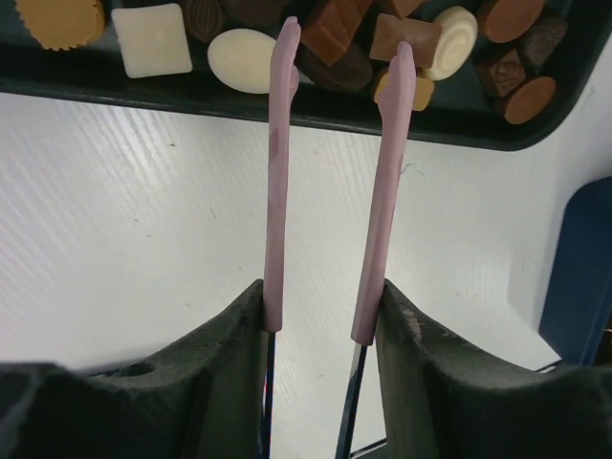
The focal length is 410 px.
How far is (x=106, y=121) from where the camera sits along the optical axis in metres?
0.206

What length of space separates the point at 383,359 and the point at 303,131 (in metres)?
0.151

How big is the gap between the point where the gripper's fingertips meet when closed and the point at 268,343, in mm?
31

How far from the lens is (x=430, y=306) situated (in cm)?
34.0

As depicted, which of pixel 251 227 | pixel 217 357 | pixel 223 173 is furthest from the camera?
pixel 251 227

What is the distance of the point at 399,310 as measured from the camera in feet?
0.347

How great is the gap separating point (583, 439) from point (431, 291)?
31.1cm

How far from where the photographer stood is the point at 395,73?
12.0 cm

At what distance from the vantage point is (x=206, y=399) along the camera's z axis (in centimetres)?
6.5

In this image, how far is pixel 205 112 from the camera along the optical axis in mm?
191

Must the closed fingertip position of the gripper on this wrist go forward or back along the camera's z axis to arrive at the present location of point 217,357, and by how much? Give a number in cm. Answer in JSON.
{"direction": "back", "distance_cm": 7.0}

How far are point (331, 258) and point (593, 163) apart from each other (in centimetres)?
21.3

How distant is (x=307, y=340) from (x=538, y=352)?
271 millimetres

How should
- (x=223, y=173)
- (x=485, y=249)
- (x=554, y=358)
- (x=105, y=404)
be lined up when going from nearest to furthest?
1. (x=105, y=404)
2. (x=223, y=173)
3. (x=485, y=249)
4. (x=554, y=358)

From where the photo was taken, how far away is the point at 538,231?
32.5 centimetres

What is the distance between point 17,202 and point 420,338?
217mm

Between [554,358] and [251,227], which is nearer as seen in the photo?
[251,227]

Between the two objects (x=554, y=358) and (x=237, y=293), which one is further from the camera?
(x=554, y=358)

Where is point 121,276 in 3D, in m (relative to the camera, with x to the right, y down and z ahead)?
(-0.110, 0.028, 0.254)

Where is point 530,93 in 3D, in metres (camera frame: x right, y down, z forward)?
(0.131, -0.080, 0.234)

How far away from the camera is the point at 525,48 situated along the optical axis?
0.220 meters

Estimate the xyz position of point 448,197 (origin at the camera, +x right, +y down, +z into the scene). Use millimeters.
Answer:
(100, -22, 283)

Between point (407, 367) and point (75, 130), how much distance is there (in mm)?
195

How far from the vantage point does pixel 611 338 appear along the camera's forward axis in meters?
0.365

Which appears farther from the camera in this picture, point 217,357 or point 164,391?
point 217,357

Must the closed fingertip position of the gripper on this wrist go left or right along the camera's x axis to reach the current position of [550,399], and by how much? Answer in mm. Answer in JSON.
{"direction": "right", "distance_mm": 16}

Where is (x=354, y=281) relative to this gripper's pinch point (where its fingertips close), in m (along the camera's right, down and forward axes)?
(0.030, 0.019, 0.154)
